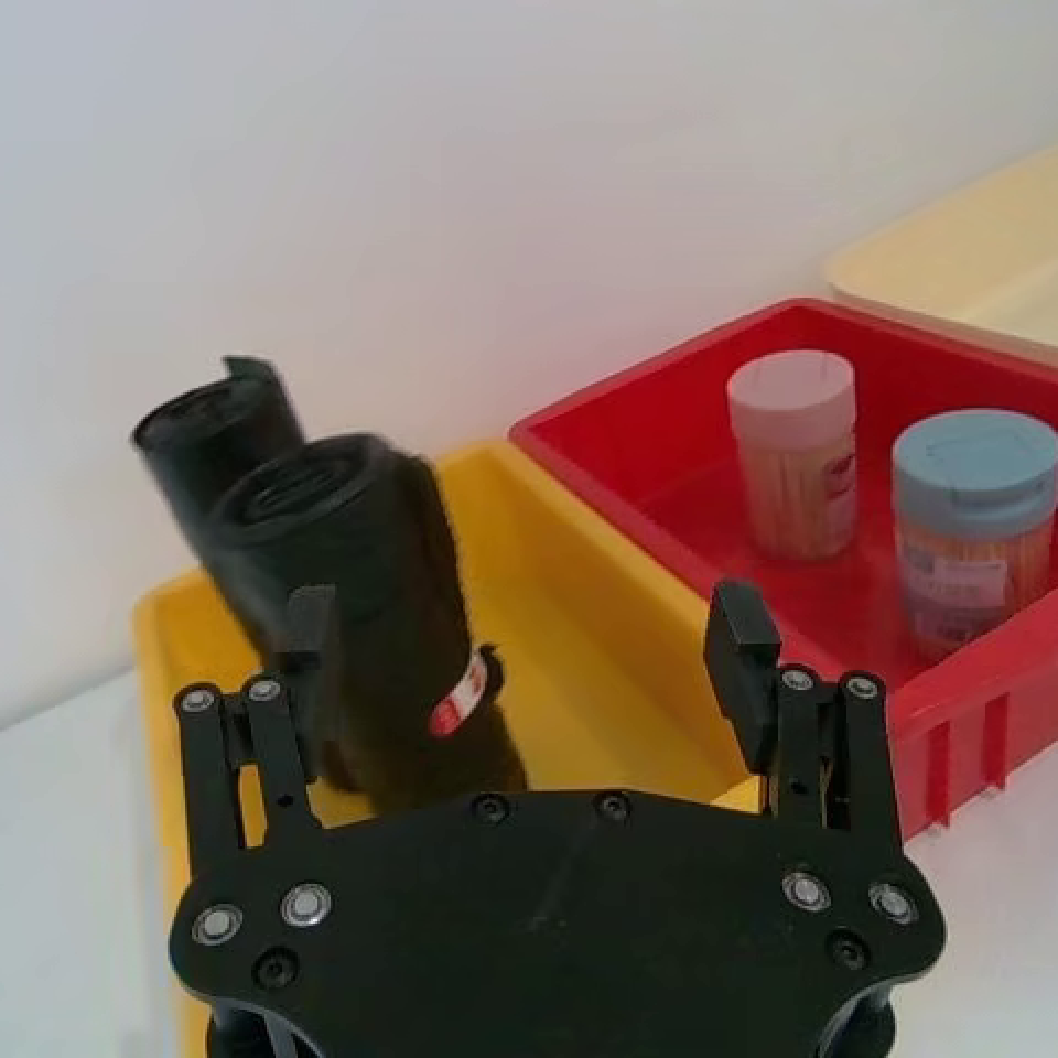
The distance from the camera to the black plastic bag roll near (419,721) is 22.7 cm.
